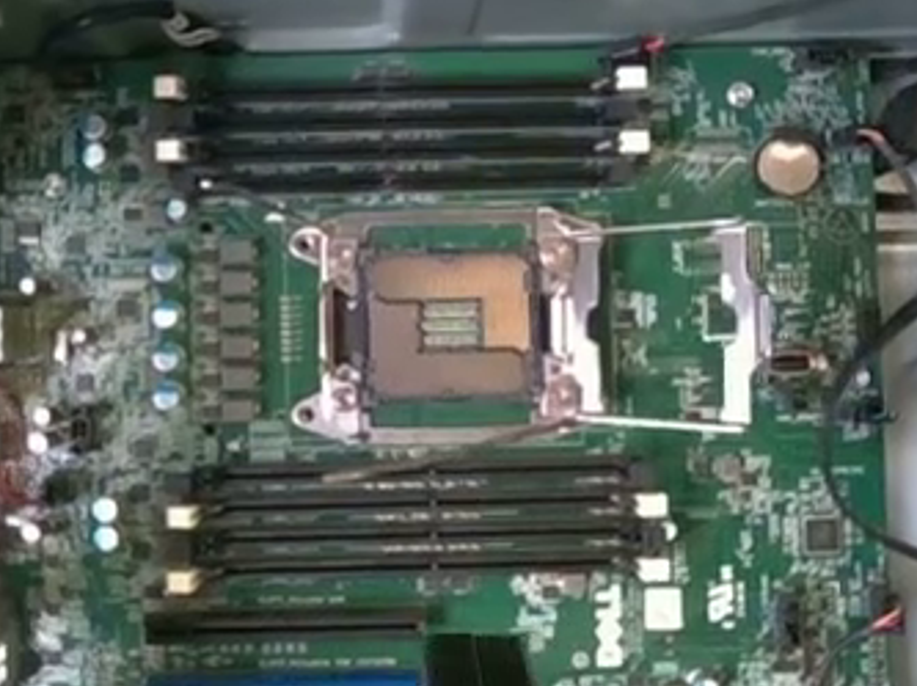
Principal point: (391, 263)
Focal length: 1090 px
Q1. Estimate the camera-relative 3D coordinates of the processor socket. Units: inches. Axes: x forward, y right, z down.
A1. (14.0, 0.8, 0.7)

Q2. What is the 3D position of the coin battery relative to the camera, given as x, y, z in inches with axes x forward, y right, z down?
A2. (14.0, 5.1, -1.3)

